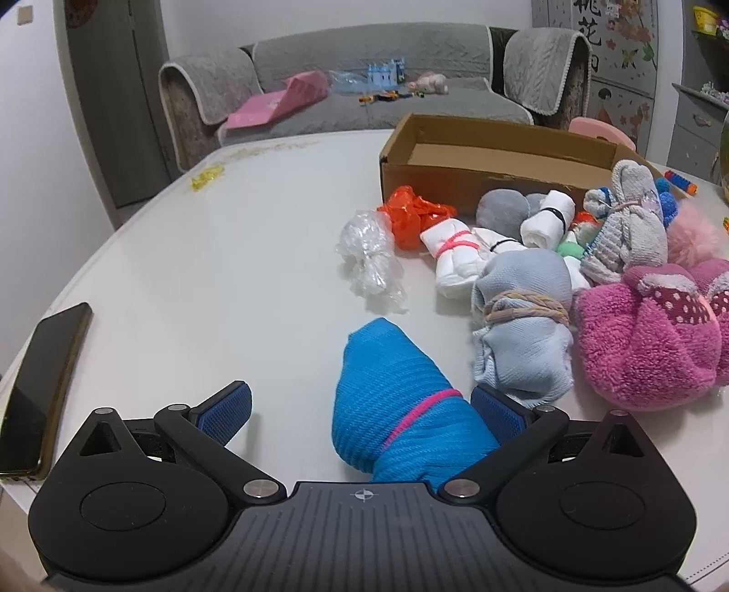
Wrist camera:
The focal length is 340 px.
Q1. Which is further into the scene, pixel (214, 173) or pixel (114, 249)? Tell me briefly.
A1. Probably pixel (214, 173).

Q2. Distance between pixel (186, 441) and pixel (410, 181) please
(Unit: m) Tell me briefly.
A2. Estimated: 0.248 metres.

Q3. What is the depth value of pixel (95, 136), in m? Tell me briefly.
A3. Roughly 1.482 metres from the viewpoint.

